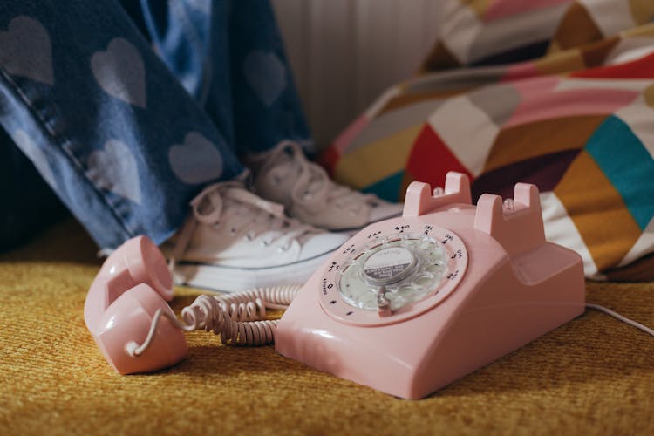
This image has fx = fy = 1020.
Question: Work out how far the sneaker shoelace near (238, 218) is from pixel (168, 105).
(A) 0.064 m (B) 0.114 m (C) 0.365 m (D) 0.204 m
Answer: B

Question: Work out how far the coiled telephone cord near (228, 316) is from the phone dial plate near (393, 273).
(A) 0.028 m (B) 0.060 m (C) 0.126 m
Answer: C

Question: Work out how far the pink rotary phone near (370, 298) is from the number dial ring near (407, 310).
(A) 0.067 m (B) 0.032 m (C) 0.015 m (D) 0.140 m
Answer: B

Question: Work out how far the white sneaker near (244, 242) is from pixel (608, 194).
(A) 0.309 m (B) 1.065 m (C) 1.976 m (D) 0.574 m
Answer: A

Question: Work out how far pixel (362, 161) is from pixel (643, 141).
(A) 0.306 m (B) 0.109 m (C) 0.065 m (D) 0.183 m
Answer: A

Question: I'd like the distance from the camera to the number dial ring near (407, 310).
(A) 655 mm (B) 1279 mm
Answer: A

